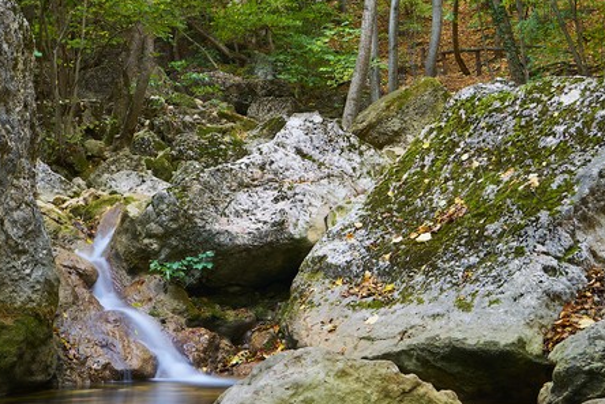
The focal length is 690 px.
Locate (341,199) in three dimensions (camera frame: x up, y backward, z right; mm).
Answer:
(27, -9878, 526)

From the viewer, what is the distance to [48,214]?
10880 mm

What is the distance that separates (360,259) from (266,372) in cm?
419

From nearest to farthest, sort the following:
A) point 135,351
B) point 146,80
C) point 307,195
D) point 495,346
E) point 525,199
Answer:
point 495,346 < point 525,199 < point 135,351 < point 307,195 < point 146,80

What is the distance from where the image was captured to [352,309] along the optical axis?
22.4 feet

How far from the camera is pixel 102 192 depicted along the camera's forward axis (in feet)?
41.5

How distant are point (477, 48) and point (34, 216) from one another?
18921mm

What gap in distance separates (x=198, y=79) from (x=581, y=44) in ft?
33.4

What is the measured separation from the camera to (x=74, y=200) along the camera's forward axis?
1199 centimetres

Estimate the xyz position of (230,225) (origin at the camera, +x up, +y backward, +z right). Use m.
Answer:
(-0.32, -9.30, -0.97)

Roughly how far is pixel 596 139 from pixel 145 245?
587 centimetres

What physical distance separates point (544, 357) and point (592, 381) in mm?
660

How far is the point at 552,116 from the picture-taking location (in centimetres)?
738

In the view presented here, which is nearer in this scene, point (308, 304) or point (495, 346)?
point (495, 346)

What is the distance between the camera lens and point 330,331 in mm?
6705

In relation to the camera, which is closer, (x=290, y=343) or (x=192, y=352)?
(x=290, y=343)

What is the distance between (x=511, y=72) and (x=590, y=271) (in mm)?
12080

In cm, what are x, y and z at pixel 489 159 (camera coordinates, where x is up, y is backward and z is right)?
(42, -755, 193)

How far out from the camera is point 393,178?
27.5ft

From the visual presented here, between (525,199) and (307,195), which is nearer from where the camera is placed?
(525,199)

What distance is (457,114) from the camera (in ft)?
27.7

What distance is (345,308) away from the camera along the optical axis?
6.90 meters

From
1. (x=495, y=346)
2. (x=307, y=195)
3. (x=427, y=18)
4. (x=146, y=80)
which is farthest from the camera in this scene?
(x=427, y=18)
